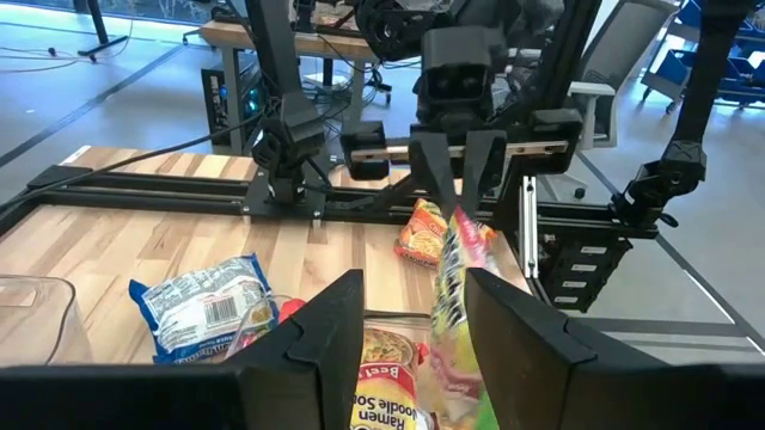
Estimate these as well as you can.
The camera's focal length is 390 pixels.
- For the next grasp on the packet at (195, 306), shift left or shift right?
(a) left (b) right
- a
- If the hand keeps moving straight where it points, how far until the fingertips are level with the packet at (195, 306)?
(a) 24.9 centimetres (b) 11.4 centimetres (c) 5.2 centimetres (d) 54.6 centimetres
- a
